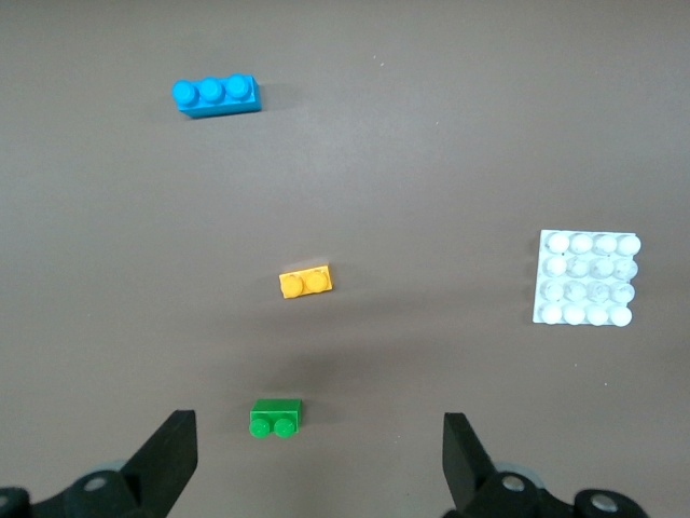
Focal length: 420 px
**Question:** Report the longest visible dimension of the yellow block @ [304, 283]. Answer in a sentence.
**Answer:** The length of the yellow block @ [304, 283] is about 64 mm.

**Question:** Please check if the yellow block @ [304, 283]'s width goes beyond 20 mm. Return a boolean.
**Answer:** true

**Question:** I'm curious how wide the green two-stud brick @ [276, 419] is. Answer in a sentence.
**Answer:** The real-world width of the green two-stud brick @ [276, 419] is close to 67 mm.

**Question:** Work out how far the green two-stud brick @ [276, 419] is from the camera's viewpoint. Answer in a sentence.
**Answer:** Measured from the camera, the green two-stud brick @ [276, 419] is 555 mm away.

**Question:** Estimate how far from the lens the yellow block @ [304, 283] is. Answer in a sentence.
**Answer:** From where the picture was taken, the yellow block @ [304, 283] is about 530 mm away.

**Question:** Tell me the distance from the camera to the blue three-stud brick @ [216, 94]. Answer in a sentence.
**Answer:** The blue three-stud brick @ [216, 94] lies at roughly 486 mm from the camera.

